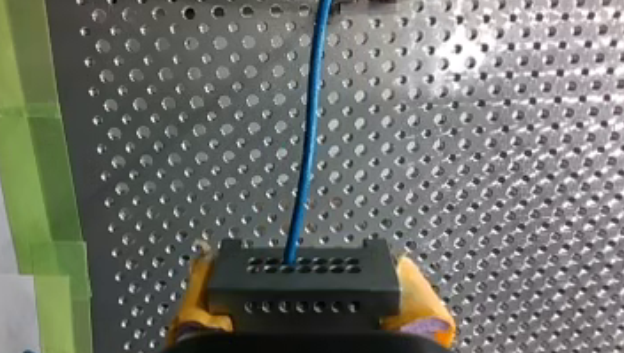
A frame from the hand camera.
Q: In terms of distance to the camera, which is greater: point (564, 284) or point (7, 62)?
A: point (564, 284)
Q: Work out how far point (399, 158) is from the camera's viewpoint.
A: 16 inches
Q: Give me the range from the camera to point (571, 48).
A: 16 inches
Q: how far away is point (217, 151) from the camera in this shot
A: 16 inches
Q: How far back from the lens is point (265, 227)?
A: 16 inches
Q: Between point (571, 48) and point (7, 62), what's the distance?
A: 16 inches
